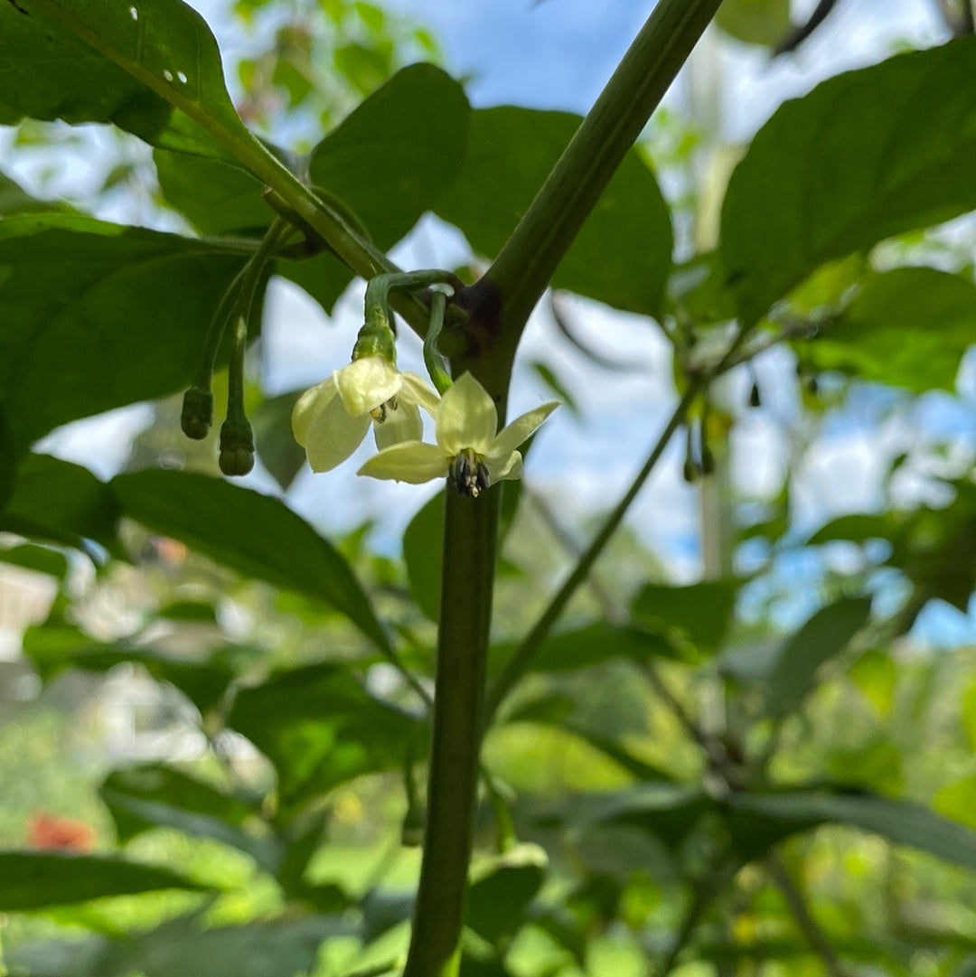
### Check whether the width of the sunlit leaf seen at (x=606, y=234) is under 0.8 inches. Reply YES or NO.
NO.

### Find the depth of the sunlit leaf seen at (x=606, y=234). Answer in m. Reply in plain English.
The sunlit leaf seen at (x=606, y=234) sits 0.242 meters from the camera.

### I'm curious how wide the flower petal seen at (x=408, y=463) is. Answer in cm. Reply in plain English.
The span of the flower petal seen at (x=408, y=463) from edge to edge is 0.5 centimeters.

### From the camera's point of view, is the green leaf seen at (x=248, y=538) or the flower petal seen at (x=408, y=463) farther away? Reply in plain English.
Comparing the flower petal seen at (x=408, y=463) with the green leaf seen at (x=248, y=538), the object at greater depth is the green leaf.

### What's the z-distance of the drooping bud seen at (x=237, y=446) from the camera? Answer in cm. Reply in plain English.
The drooping bud seen at (x=237, y=446) is at a depth of 19.1 centimeters.

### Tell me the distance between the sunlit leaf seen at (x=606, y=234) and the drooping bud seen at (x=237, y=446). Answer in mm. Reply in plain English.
The straight-line distance between the sunlit leaf seen at (x=606, y=234) and the drooping bud seen at (x=237, y=446) is 82 millimeters.

